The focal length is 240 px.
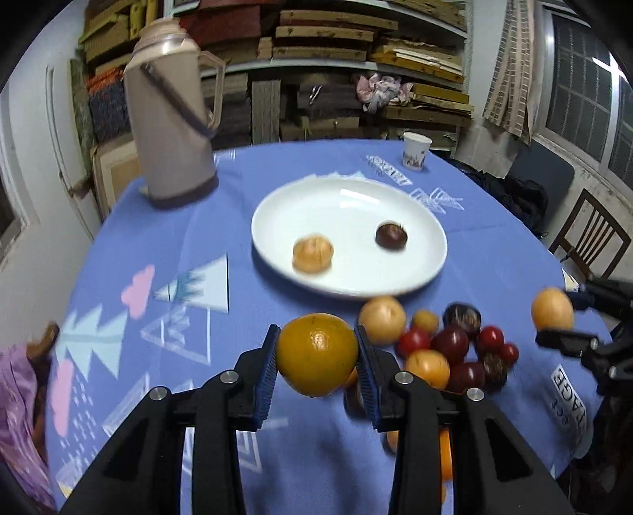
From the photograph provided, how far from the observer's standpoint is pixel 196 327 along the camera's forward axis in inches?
9.08

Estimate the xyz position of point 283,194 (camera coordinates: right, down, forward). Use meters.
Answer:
(-0.051, -0.116, 0.358)

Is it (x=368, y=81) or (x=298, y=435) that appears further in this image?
(x=368, y=81)

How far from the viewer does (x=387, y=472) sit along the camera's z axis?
0.450 ft

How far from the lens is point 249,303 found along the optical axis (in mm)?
256

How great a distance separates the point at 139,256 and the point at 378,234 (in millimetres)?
357

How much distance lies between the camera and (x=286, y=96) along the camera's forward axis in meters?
1.430

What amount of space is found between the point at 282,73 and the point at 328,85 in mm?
275

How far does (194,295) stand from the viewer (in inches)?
10.22

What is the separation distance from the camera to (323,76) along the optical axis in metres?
1.084

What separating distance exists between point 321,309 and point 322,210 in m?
0.178

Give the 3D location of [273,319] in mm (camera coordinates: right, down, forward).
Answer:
(-45, 50, 243)

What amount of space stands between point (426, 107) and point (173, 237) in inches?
61.89

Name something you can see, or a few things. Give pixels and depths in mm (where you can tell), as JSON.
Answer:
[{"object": "white plate", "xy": [395, 283]}, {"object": "yellow-orange citrus", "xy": [316, 354], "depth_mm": 93}]

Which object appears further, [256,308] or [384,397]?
[256,308]

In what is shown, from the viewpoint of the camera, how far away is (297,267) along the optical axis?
10.67 inches

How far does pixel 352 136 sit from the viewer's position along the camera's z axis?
132.8 centimetres

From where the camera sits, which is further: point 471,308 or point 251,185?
point 251,185
